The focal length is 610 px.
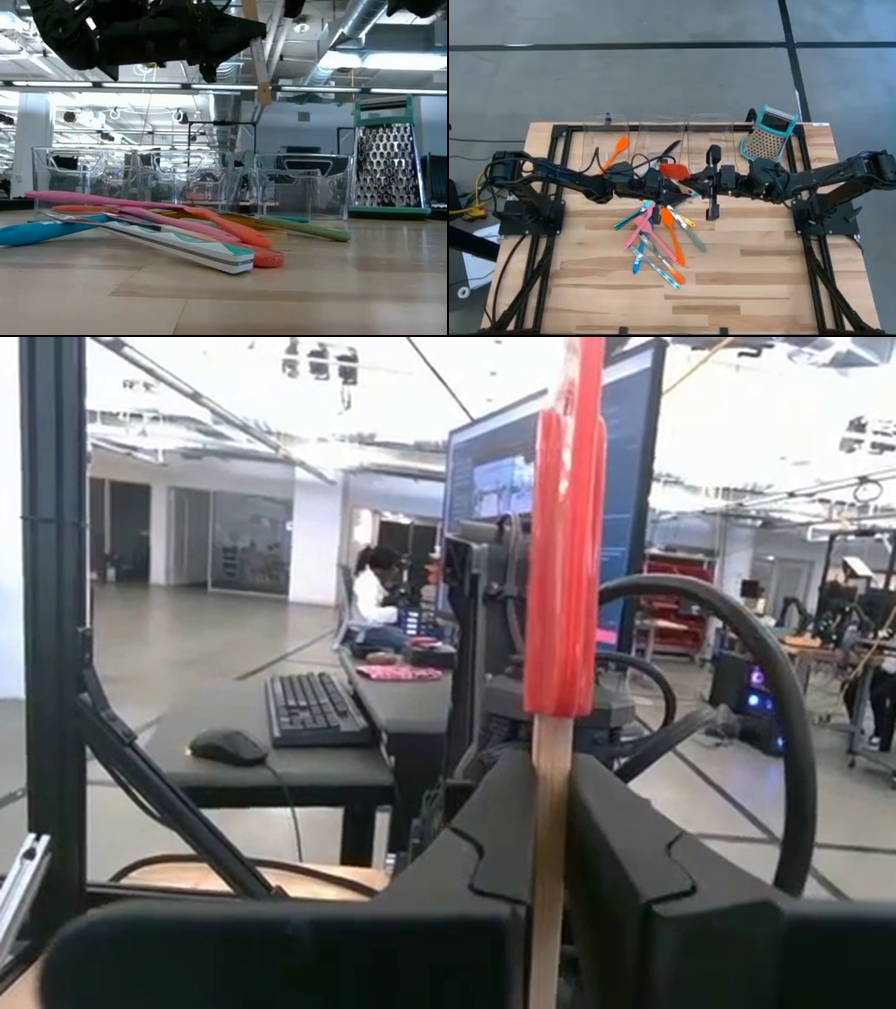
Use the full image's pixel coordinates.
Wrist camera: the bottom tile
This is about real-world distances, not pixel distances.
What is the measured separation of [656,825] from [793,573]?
20.304 feet

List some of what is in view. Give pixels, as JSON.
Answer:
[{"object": "red spatula", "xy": [565, 543]}]

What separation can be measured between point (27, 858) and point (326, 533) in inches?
205.51

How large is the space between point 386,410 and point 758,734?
12.923 ft

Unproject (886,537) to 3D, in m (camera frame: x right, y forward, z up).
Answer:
(3.681, 4.826, 1.136)

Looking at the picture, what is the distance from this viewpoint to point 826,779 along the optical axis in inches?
157.53

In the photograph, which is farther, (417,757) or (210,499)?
(210,499)

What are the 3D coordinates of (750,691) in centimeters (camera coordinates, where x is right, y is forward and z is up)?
(235.4, 459.0, -15.2)

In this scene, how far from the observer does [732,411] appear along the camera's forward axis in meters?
4.813

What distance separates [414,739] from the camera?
0.867 m

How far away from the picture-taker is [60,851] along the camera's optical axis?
56.6cm

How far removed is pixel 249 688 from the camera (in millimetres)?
1255

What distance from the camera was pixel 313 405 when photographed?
5013 millimetres

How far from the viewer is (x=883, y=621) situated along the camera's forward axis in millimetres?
4228

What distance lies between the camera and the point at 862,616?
4.447 meters

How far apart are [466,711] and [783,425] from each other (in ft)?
18.005

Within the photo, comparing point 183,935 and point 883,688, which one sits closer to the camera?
point 183,935
